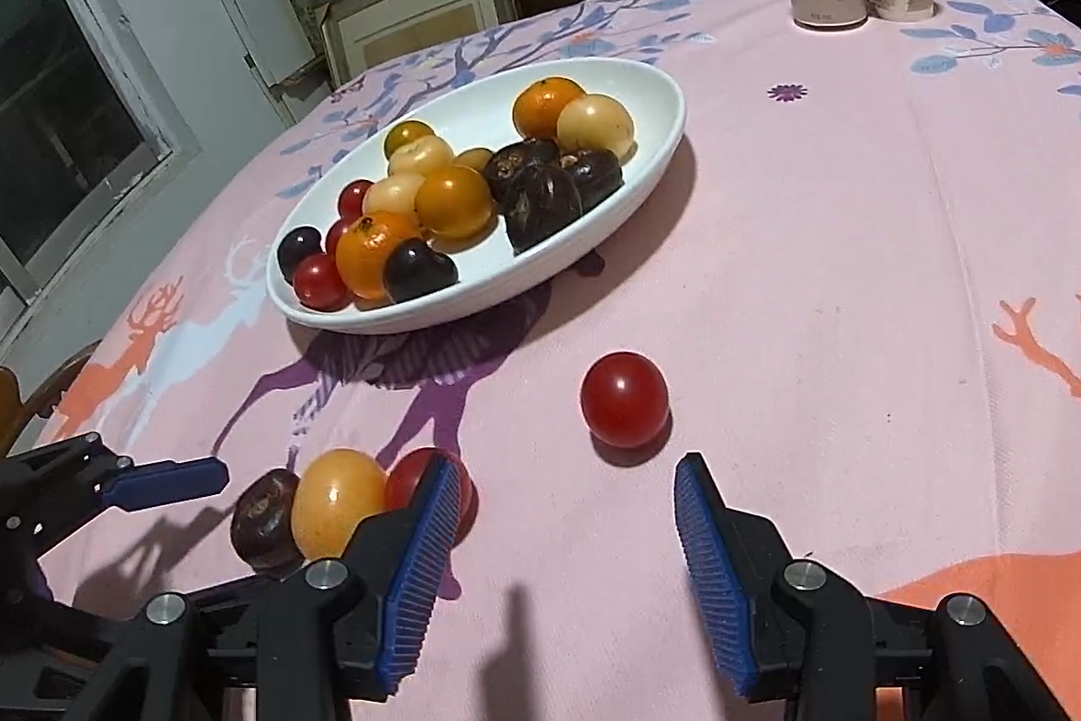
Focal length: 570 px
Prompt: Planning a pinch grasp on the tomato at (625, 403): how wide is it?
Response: about 0.028 m

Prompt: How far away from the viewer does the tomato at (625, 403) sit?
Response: about 0.173 m

